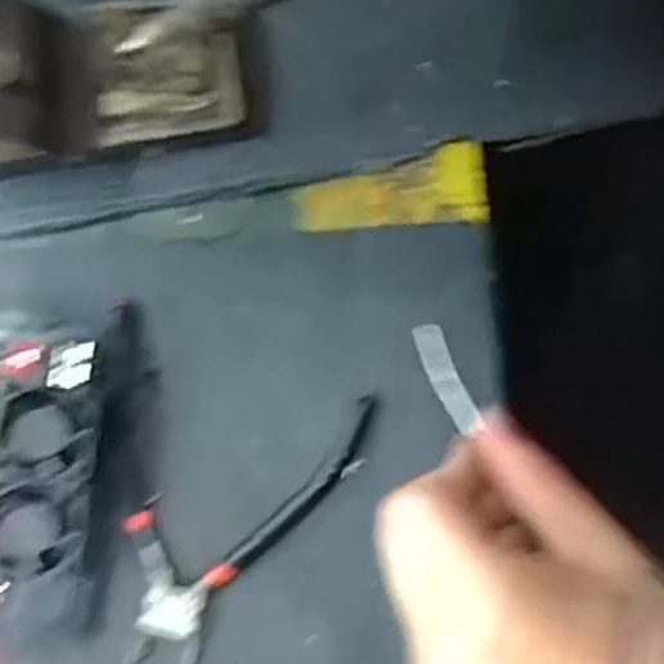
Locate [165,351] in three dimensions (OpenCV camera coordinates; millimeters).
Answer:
(-79, 10, 404)

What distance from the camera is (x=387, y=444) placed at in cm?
38.0

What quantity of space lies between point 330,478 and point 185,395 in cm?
8.3

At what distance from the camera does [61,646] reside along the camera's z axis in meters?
0.359

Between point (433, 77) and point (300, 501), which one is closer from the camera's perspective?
point (300, 501)

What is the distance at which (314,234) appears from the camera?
41.1cm

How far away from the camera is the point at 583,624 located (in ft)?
0.736

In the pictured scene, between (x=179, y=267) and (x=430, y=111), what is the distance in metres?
0.147

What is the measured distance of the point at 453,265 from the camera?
0.397m

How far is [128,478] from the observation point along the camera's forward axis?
0.393m

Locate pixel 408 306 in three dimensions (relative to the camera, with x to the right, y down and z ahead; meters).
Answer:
(0.037, -0.011, 0.392)

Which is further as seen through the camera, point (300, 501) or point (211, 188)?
point (211, 188)

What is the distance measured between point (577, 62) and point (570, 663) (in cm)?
29.3

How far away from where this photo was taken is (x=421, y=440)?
1.231 ft

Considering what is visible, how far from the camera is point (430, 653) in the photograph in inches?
9.11

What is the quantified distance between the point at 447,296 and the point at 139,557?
18.4 centimetres

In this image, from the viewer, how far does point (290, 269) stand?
40.6 cm

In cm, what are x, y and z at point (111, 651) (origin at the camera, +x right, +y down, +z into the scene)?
(-9.7, 14.1, 36.3)

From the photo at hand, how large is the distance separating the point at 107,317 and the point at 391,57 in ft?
0.625

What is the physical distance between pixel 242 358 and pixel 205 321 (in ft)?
0.084
